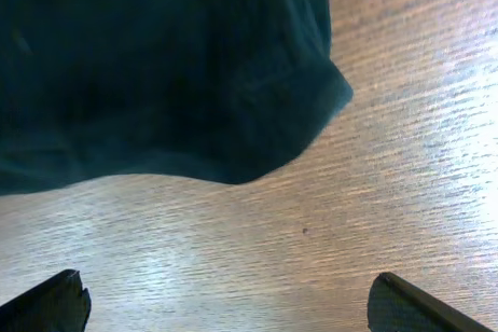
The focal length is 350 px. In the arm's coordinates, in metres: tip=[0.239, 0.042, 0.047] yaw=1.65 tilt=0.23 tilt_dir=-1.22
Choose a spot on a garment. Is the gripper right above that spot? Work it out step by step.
Garment: pixel (73, 75)
Where the gripper would land: (260, 179)
Gap right in the picture ~ -0.080 m
Gap up in the picture ~ 0.038 m
Picture right, in the arm's axes = (cos(yaw), sin(yaw)) = (cos(1.65), sin(1.65)) = (-0.079, 0.997)
Picture up, in the arm's axes = (-sin(yaw), cos(yaw)) = (-0.997, -0.079)
Move = gap right * picture right + gap up * picture up = -0.080 * (-0.079, 0.997) + 0.038 * (-0.997, -0.079) = (-0.032, -0.083) m
New position = tip + move = (0.239, 0.042) + (-0.032, -0.083) = (0.207, -0.041) m
Distance to move = sqrt((-0.032)**2 + (-0.083)**2) = 0.089 m
Lined up (within 0.02 m)? 0.089 >= 0.02, so no
